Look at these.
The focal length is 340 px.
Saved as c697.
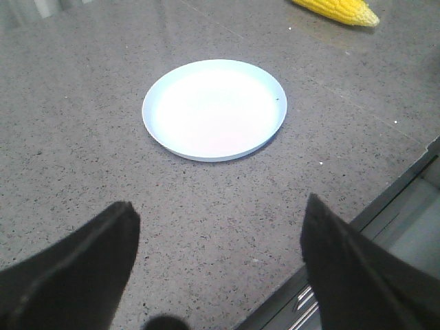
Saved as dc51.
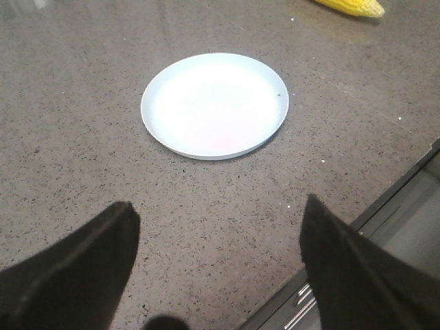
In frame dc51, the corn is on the right.
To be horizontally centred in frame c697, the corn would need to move left.
